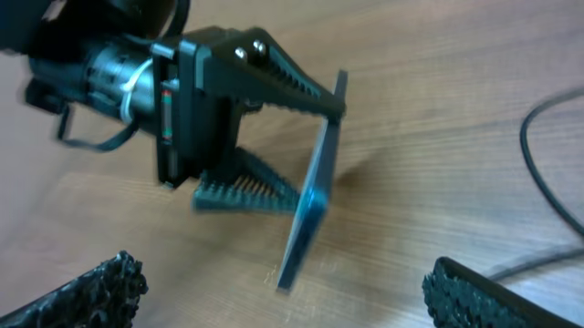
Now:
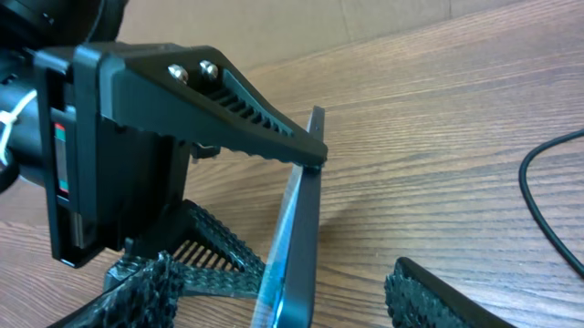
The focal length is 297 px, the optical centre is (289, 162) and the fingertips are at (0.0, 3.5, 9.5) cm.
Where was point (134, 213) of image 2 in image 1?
[207, 154]
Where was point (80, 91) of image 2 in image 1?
[183, 71]
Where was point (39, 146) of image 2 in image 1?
[152, 107]
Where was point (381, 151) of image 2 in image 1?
[401, 110]
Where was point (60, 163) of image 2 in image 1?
[166, 119]
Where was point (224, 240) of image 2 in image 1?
[269, 175]
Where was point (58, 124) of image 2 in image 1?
[167, 92]
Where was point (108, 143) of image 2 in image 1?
[196, 104]
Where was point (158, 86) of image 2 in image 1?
[231, 65]
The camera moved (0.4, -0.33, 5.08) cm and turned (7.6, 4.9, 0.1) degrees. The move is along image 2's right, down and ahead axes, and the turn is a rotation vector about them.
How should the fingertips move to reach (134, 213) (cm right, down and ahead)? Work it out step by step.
In image 1: (207, 154)
Lens distortion: small
Without the rotation = (207, 154) rotated by (-7.6, -4.9, -0.1) degrees = (178, 194)
Shift in x = 178 - 134 = 44 px
Pixels from centre = 178 - 289 = -111 px
Depth = (focal length * move right - pixels from centre * move ahead) / shift = (297 * 0.4 - (-111) * 5.08) / 44 = (118.8 - (-563.88)) / 44 = 682.68 / 44 = 15.5 cm
Right of the camera = (x - centre x) * depth / focal length = (134 - 289) * 15.5 / 297 = -8.1 cm
Down from the camera = (y - centre y) * depth / focal length = (213 - 162) * 15.5 / 297 = 2.7 cm
Offset = (right, down, depth) - fingertips = (-8.1, 2.7, 15.5) - (0.0, 3.5, 9.5) = (-8.1, -0.8, 6.0) cm
Between the fingers? no
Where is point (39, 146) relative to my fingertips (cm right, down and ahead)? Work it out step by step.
In image 1: (152, 107)
Lens distortion: small
Without the rotation = (152, 107) rotated by (-7.6, -4.9, -0.1) degrees = (122, 146)
Shift in x = 122 - 39 = 83 px
Pixels from centre = 122 - 289 = -167 px
Depth = (focal length * move right - pixels from centre * move ahead) / shift = (297 * 0.4 - (-167) * 5.08) / 83 = (118.8 - (-848.36)) / 83 = 967.16 / 83 = 11.7 cm
Right of the camera: about -10.0 cm
Down from the camera: about -0.7 cm
Offset = (right, down, depth) - fingertips = (-10.0, -0.7, 11.7) - (0.0, 3.5, 9.5) = (-10.0, -4.2, 2.2) cm
Between the fingers? no
